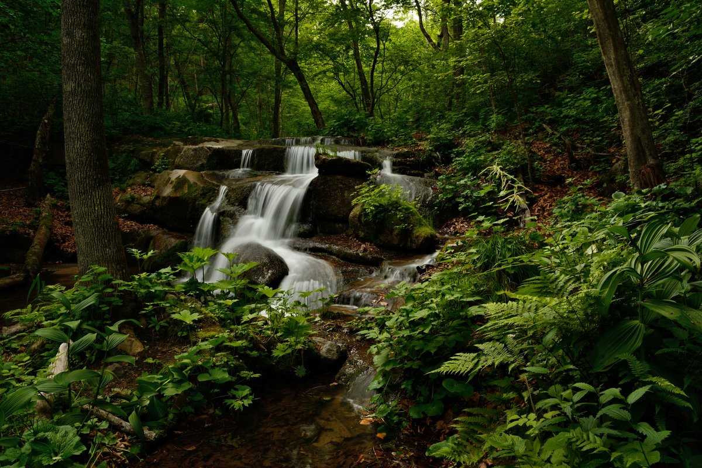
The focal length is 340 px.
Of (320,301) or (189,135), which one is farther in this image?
(189,135)

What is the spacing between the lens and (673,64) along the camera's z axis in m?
7.83

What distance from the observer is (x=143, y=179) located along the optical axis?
1266cm

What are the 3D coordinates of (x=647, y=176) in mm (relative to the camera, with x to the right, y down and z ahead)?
(4395, -844, 5102)

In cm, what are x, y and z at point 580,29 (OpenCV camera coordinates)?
(777, -691, 1166)

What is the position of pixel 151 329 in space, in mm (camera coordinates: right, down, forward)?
(-2683, 1285, 4629)

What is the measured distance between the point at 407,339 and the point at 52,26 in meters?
15.8

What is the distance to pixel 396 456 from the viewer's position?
8.80 ft

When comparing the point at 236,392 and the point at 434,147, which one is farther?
the point at 434,147

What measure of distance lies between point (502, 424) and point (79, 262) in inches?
215

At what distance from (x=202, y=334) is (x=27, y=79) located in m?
13.6

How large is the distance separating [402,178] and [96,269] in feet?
25.1

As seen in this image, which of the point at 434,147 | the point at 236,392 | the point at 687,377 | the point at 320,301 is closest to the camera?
the point at 687,377

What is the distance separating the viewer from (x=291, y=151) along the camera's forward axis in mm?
12969

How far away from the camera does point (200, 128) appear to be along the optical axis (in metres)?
17.6

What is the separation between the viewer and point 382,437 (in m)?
3.00

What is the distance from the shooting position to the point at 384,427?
302 cm

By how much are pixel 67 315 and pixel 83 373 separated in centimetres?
162

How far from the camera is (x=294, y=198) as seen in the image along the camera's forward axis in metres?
9.87

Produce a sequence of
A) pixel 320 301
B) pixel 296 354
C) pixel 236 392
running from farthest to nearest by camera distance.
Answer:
pixel 320 301 > pixel 296 354 > pixel 236 392

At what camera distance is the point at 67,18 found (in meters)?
4.57

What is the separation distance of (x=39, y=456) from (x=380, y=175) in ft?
29.8

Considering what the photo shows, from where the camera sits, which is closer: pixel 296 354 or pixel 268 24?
pixel 296 354
